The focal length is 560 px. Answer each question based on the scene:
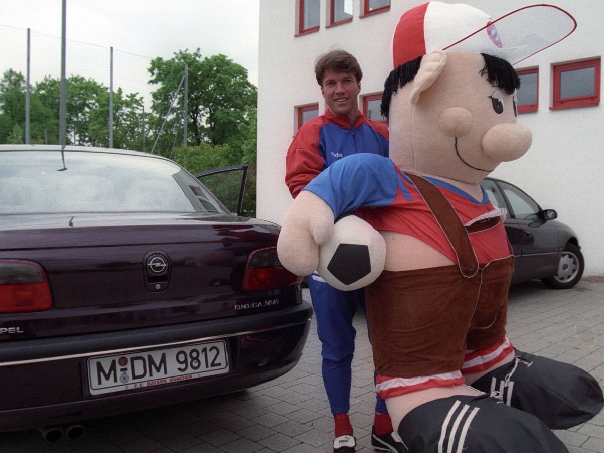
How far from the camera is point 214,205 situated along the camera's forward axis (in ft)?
11.3

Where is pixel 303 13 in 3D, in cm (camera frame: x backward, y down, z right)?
(-1332, -502, 4)

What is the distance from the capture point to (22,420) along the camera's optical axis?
2.08 metres

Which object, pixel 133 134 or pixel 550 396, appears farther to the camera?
pixel 133 134

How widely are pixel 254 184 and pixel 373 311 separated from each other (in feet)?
49.6

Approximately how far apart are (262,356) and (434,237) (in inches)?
40.7

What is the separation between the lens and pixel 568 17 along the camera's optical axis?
2145 mm

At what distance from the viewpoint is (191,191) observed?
343 centimetres

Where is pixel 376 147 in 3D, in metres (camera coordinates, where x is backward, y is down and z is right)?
(-2.67, -0.37, 0.35)

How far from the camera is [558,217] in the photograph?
8.91 m

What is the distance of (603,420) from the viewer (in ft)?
10.7

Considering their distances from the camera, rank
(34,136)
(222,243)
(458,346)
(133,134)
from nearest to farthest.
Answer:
(458,346) → (222,243) → (133,134) → (34,136)

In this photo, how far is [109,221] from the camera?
247 cm

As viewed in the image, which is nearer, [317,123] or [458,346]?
[458,346]

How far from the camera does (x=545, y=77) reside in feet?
29.3

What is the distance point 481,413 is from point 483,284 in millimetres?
510

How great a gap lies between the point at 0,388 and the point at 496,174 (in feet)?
30.0

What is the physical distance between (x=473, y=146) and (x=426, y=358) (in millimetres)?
808

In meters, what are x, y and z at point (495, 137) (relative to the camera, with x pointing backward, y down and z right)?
(-2.11, -0.33, 0.71)

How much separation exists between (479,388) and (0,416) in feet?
6.13

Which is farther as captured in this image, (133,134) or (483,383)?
(133,134)

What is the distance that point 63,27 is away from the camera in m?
13.2

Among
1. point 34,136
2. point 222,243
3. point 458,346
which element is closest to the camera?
point 458,346
